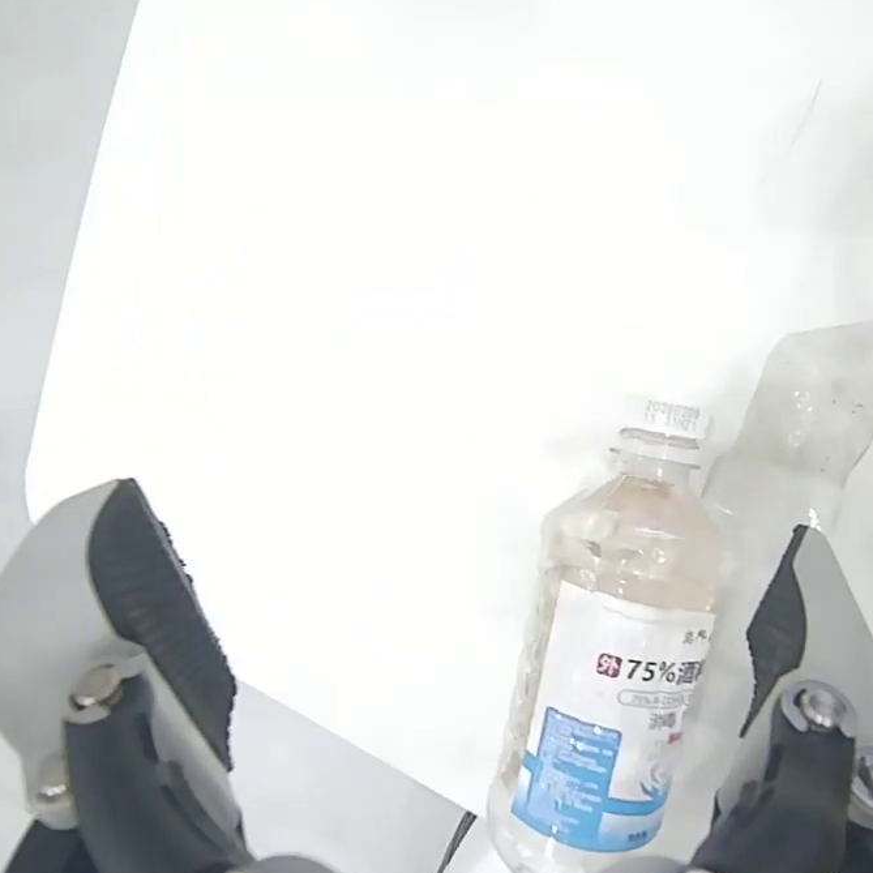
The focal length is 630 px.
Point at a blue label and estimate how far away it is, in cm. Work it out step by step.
Pixel: (564, 799)
Endpoints: (525, 765), (662, 810)
Size in the image = √((662 − 525)² + (810 − 765)²) = 144 px
Physical size ≈ 5.0 cm
Distance = focal length × physical size ÷ size in the image = 630 × 5.0 ÷ 144 = 21.9 cm
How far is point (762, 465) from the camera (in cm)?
23.7
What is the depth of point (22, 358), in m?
1.041
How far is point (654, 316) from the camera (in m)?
0.236
